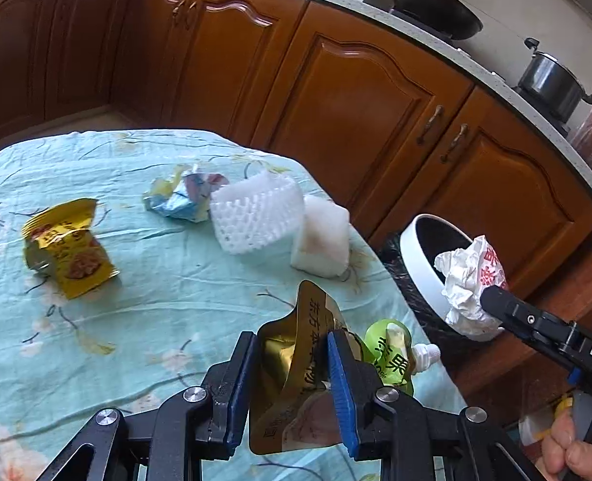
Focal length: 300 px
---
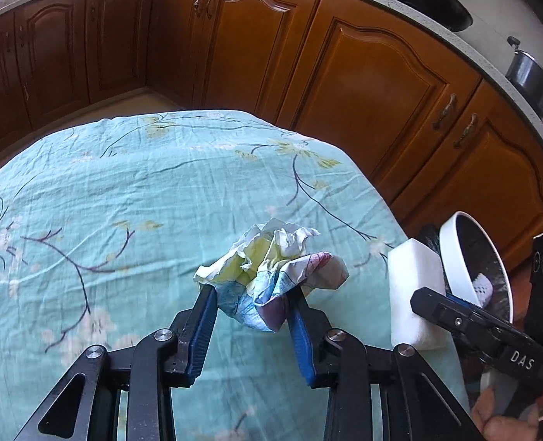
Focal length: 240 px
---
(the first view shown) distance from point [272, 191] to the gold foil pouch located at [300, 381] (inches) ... 6.7
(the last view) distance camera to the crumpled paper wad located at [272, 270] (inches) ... 4.1
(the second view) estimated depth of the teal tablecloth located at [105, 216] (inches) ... 6.0
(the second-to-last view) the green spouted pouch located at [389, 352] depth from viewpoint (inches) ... 5.9
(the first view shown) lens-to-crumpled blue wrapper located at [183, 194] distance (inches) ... 9.4
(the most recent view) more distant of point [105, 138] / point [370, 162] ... point [370, 162]
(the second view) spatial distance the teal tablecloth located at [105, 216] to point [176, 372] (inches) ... 5.7
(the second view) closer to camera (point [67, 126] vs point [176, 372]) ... point [176, 372]
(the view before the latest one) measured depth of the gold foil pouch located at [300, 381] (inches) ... 3.9
